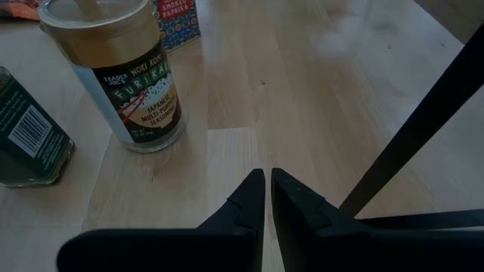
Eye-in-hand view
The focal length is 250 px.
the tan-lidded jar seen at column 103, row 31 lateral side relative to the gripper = Left
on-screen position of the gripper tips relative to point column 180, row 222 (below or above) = Above
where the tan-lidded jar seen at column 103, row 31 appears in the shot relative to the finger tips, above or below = Above
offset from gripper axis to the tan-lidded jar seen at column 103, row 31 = Left: 8.5 cm, then up: 6.3 cm
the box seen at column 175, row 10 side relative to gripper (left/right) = Left
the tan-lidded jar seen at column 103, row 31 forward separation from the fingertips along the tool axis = 4.5 cm
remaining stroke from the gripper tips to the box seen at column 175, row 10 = 21.8 cm
